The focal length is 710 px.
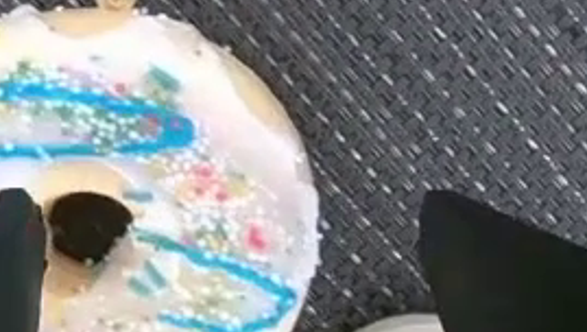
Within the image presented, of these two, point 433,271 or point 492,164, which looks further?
point 492,164

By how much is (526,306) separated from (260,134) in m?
0.042

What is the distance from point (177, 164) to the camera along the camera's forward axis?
4.17 inches

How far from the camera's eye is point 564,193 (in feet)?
0.492

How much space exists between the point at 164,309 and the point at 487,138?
0.071 m

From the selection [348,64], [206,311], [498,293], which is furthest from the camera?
[348,64]

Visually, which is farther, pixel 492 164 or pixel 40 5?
pixel 492 164

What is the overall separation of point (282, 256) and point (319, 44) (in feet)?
0.143

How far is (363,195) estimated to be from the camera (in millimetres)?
144

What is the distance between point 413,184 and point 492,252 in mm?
52

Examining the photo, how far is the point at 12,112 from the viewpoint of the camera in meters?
0.100

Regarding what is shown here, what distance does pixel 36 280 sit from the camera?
0.095m

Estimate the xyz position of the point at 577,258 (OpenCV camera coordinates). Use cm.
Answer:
(3.1, 1.0, 8.8)

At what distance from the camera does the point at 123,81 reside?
0.331 ft

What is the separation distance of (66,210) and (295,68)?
52mm

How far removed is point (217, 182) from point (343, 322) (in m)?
0.057

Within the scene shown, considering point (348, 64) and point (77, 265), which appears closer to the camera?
point (77, 265)

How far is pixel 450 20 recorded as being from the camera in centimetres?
13.7

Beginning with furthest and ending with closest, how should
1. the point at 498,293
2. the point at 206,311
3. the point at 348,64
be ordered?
the point at 348,64 → the point at 206,311 → the point at 498,293

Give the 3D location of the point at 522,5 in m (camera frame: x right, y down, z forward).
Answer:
(0.042, -0.030, 0.139)

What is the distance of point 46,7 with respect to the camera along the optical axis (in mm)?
125

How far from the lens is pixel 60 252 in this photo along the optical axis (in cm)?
11.0

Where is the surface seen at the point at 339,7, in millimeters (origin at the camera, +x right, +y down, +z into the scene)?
(8, -30, 134)
